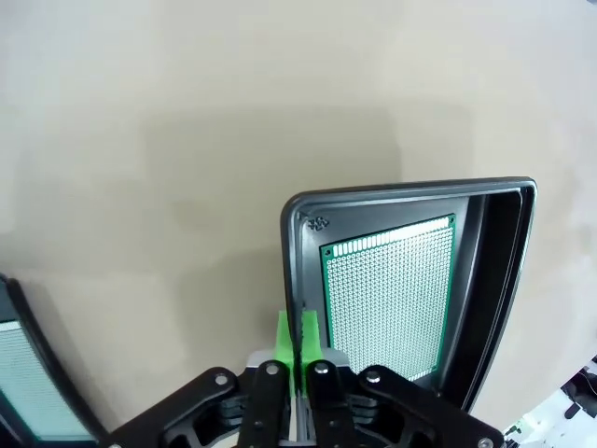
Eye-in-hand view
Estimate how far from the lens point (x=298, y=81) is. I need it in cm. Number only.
17.3
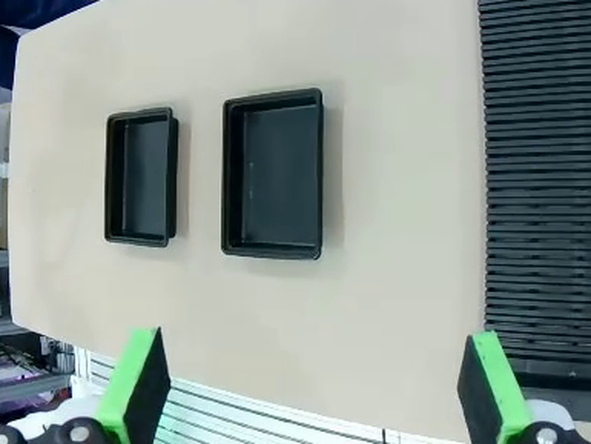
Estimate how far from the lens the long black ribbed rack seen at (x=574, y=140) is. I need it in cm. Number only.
45.2
